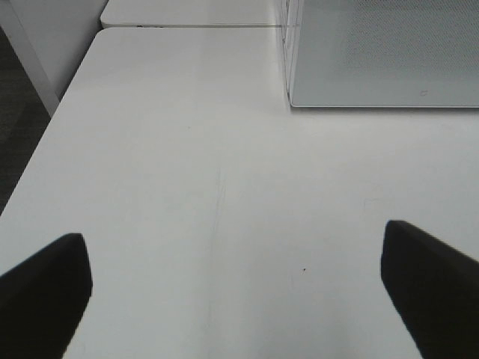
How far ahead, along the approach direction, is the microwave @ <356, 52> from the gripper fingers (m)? Still 0.378 m.
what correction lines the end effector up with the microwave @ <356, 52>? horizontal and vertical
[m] Move 0.153 m right and 0.037 m up to align with the microwave @ <356, 52>.
